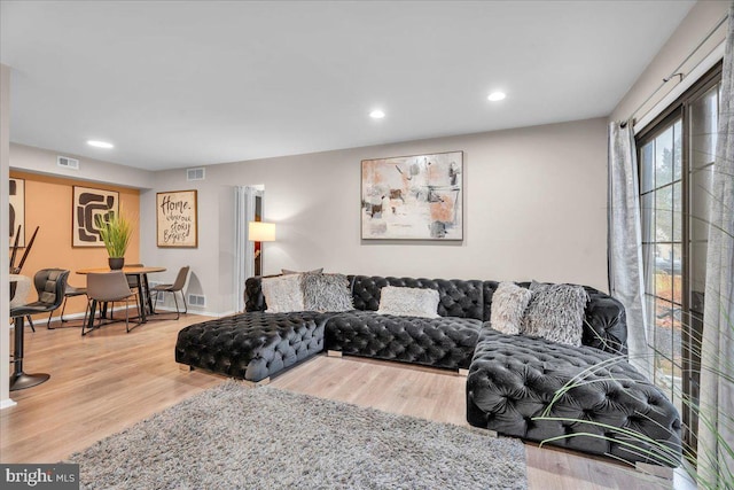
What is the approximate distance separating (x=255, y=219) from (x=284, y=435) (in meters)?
4.93

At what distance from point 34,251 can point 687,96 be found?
7323 millimetres

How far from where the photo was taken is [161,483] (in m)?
1.66

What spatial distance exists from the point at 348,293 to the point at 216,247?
273 cm

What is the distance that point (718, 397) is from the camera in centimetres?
133

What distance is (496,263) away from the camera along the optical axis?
3793 millimetres

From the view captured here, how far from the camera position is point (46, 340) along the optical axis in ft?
13.2

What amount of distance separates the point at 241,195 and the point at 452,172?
3.63m

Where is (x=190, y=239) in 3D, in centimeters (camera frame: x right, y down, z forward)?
(-303, -10, 566)

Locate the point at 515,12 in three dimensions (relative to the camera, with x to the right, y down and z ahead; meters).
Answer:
(0.85, -1.34, 1.89)

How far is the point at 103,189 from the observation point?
220 inches

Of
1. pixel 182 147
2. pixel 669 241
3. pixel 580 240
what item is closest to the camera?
pixel 669 241

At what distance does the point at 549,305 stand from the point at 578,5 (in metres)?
2.13

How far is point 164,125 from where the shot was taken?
3.68 meters

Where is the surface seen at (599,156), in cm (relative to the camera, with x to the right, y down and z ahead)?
(240, -91, 340)

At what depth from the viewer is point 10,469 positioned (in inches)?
66.0

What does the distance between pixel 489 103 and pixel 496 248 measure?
1.57 m

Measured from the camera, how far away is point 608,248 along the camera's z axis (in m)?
3.18

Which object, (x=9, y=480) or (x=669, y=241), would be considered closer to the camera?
(x=9, y=480)

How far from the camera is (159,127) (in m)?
3.75

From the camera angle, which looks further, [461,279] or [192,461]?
[461,279]

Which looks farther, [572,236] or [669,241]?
[572,236]

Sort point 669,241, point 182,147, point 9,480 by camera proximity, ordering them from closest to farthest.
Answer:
point 9,480 < point 669,241 < point 182,147
